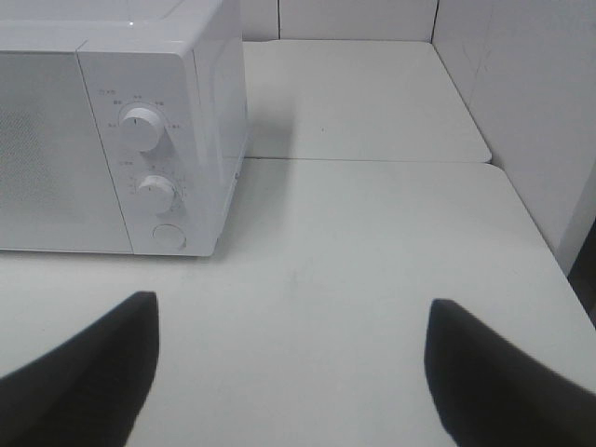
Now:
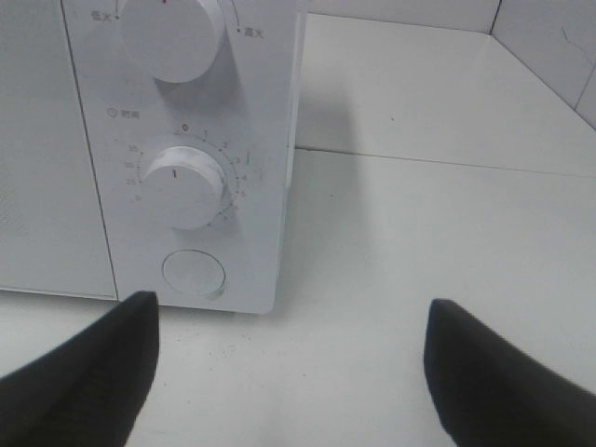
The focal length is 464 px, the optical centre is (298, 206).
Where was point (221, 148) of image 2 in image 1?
[171, 175]
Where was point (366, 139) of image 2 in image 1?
[300, 146]
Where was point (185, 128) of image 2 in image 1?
[154, 167]
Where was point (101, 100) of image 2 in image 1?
[114, 158]
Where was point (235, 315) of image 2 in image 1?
[197, 259]
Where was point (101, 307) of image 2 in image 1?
[126, 258]
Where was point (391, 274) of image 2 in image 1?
[292, 233]
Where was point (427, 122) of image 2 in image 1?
[349, 129]
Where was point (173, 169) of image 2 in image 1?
[149, 187]
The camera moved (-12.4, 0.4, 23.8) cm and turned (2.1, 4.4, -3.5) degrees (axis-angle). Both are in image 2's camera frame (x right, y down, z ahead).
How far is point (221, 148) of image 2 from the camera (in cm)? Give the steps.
Same point in image 1: (171, 175)
Lens distortion: small
Without the rotation = (171, 175) rotated by (-2.1, -4.4, 3.5) degrees = (134, 183)
Disparity in x = 134 - 221 = -87 px
Pixels from centre = 134 - 298 = -164 px
Depth = (focal length × move right - pixels from centre × move ahead) / disparity = (464 × (-12.4) - (-164) × 23.8) / (-87) = (-5753.6 - (-3903.2)) / (-87) = -1850.4 / (-87) = 21.3 cm
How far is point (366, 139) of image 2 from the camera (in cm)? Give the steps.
Same point in image 1: (300, 146)
Lens distortion: small
Without the rotation = (300, 146) rotated by (-2.1, -4.4, 3.5) degrees = (268, 162)
Disparity in x = 268 - 366 = -98 px
Pixels from centre = 268 - 298 = -30 px
Depth = (focal length × move right - pixels from centre × move ahead) / disparity = (464 × (-12.4) - (-30) × 23.8) / (-98) = (-5753.6 - (-714)) / (-98) = -5039.6 / (-98) = 51.4 cm
